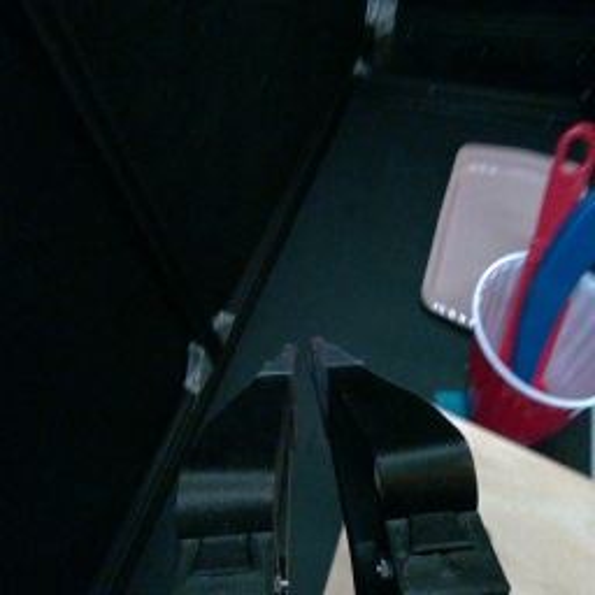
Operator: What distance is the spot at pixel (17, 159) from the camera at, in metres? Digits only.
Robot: 0.199
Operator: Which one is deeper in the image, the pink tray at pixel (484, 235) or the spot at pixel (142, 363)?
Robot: pink tray at pixel (484, 235)
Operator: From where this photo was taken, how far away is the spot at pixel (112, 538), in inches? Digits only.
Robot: 12.9
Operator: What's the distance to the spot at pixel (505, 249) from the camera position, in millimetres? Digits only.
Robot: 402
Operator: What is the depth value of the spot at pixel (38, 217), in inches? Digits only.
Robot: 8.5
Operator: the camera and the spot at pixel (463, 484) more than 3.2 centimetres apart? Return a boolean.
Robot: true
